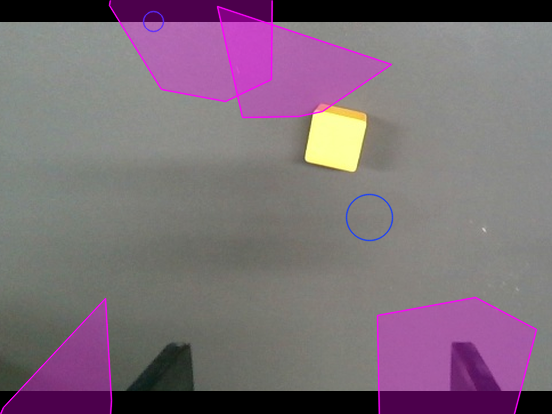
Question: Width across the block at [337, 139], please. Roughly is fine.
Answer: The real-world width of the block at [337, 139] is close to 2 in.

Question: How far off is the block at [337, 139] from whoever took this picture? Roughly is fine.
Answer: The range from the camera to the block at [337, 139] is 16 in.

